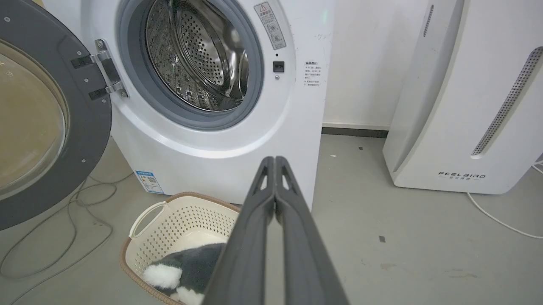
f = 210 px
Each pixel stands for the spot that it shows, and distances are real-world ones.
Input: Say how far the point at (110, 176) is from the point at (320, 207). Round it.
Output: 91 cm.
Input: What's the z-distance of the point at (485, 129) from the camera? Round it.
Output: 55 cm.
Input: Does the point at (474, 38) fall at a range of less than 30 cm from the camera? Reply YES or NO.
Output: NO.
